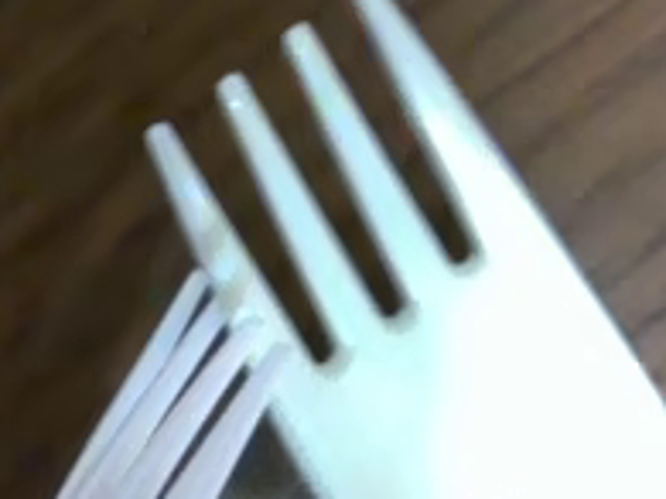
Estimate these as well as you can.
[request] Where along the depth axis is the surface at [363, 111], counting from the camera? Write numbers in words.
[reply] nine centimetres
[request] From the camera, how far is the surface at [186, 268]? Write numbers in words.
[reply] nine centimetres
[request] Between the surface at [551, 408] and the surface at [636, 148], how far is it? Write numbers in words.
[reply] two centimetres
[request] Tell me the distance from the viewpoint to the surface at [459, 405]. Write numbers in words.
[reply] nine centimetres
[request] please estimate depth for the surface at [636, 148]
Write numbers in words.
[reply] nine centimetres
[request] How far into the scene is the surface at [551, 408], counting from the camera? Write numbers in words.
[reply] nine centimetres
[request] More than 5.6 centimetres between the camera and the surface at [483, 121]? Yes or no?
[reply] yes
